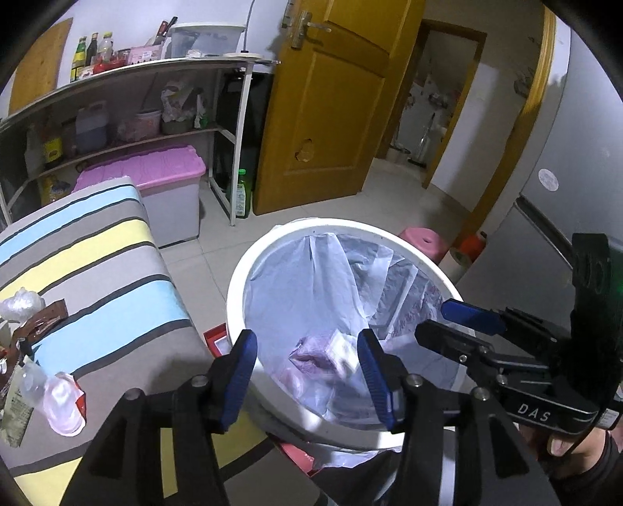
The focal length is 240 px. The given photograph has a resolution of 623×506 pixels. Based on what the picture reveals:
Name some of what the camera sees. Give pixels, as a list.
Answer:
- striped counter (97, 273)

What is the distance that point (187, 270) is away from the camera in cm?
80.8

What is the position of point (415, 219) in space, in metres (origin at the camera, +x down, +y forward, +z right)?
(-0.380, 1.592, 0.774)

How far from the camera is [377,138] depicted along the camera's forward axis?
129.8cm

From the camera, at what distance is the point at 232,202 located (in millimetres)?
953

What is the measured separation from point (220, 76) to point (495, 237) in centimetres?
128.3

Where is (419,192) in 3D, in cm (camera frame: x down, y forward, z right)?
(-76.8, 205.7, 108.0)

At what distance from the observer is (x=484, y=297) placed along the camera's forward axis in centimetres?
54.5

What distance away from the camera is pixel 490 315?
14.7 cm

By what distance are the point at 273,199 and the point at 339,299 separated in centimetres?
91.7

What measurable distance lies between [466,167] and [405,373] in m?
2.504

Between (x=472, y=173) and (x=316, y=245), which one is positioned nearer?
(x=316, y=245)

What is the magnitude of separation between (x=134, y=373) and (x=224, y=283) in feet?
2.378

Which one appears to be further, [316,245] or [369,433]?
[316,245]

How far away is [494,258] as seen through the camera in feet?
1.654

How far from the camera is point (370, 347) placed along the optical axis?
100 mm

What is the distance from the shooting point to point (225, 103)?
85.8 cm

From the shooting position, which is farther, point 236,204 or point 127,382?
point 236,204
